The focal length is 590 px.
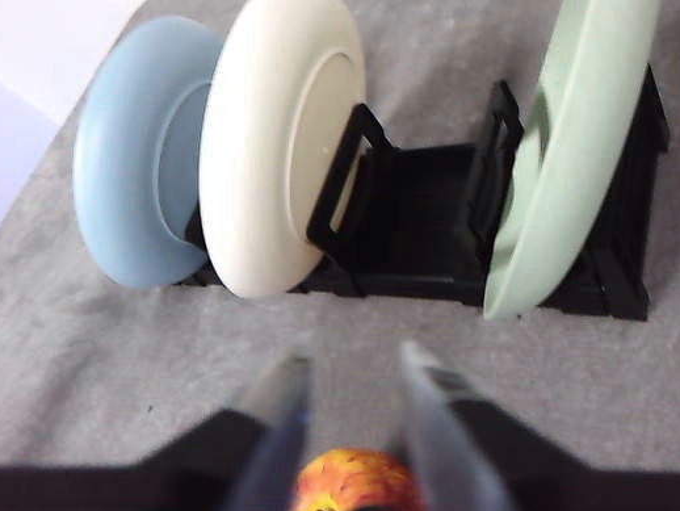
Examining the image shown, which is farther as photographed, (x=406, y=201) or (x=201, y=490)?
(x=406, y=201)

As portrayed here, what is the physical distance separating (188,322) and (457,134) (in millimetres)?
268

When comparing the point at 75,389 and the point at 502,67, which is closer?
the point at 502,67

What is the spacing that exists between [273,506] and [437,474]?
0.03 metres

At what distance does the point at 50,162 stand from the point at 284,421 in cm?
87.8

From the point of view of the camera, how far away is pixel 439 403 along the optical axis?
3.87 inches

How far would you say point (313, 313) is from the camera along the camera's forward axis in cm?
42.9

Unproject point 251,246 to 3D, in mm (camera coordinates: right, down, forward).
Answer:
(-46, -5, 310)

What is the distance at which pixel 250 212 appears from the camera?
0.977 feet

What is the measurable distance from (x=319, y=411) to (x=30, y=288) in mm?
464

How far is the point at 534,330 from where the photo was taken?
12.97 inches

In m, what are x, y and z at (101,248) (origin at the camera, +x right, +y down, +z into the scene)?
(-0.152, -0.004, 0.386)

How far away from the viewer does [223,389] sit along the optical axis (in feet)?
1.44

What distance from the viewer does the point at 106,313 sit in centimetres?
58.0

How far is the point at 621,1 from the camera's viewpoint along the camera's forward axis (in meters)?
0.18

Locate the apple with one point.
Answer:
[349, 498]

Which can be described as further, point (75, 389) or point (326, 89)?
point (75, 389)

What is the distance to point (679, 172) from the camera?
1.062 feet
